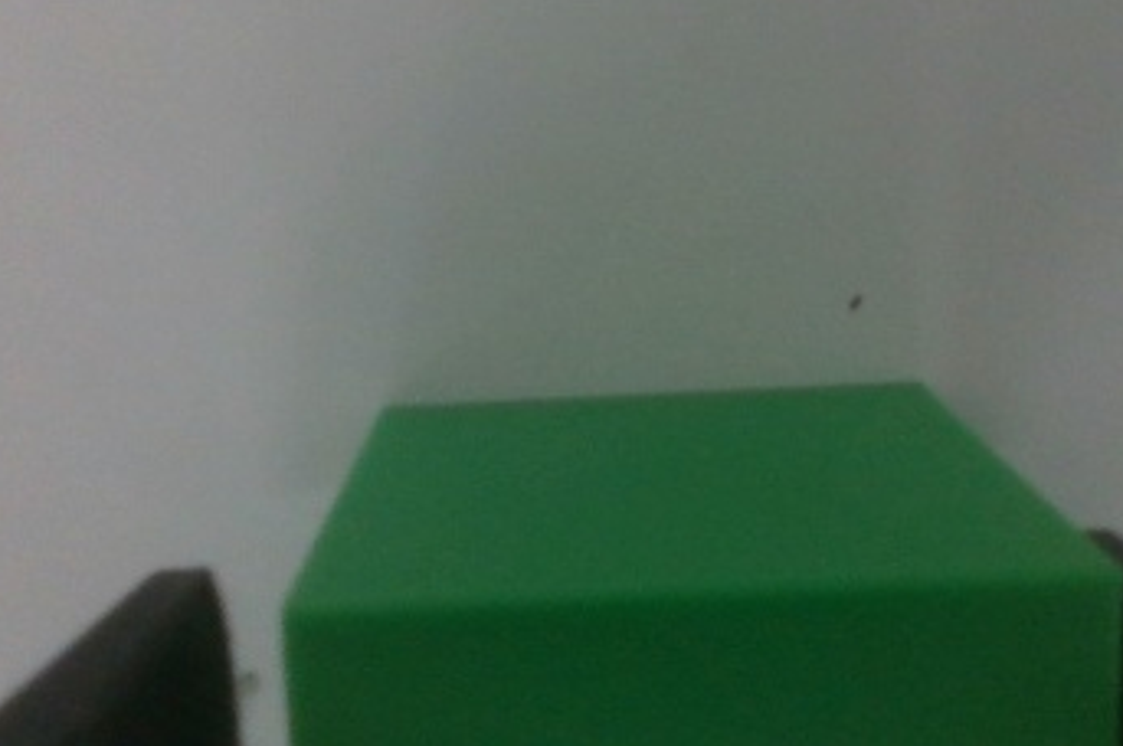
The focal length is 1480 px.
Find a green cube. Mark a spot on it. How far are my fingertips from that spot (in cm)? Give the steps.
Where the fingertips would meet: at (647, 678), depth ~ 11.9 cm
Green cube: at (705, 629), depth ~ 9.8 cm
Forward = object depth - fingertip depth = 9.8 - 11.9 = -2.1 cm
Right of the fingertips ~ 0.3 cm
Down from the fingertips ~ -0.9 cm
Straight-line distance = sqrt(forward**2 + right**2 + down**2) = sqrt((-2.1)**2 + 0.3**2 + (-0.9)**2) = 2.3 cm
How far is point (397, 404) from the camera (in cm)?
14.2
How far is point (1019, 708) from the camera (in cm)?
9.9
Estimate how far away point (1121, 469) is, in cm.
14.4
